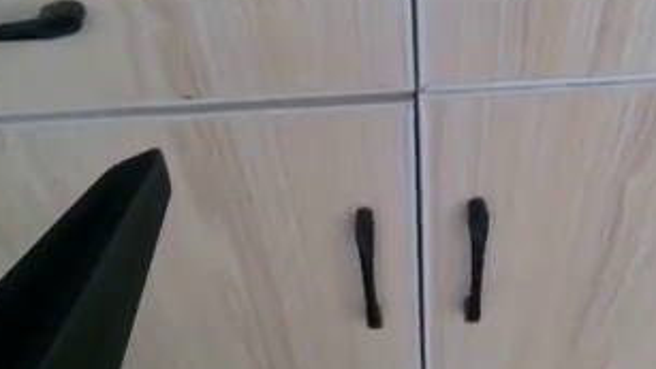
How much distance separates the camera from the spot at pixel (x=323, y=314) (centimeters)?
Around 54.7 centimeters.
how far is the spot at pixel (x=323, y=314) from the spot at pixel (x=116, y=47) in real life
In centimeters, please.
Around 26.7 centimeters.
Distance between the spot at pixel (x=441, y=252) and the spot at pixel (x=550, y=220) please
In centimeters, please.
Around 8.0 centimeters.
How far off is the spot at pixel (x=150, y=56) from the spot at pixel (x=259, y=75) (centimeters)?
Around 5.7 centimeters.
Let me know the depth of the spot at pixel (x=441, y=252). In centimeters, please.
Around 49.7 centimeters.
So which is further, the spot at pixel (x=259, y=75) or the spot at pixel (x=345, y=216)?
The spot at pixel (x=345, y=216).
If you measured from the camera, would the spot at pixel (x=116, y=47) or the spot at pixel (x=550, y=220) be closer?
The spot at pixel (x=116, y=47).
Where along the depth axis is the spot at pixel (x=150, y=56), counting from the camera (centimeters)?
Around 37.4 centimeters.
